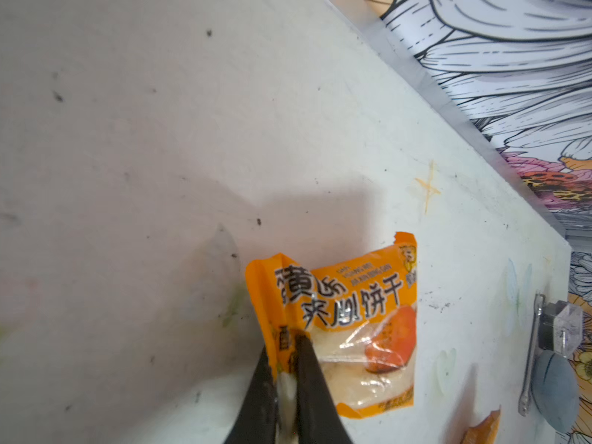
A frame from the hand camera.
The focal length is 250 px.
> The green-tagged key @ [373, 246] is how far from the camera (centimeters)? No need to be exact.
I can't tell, because I don't see any green-tagged key.
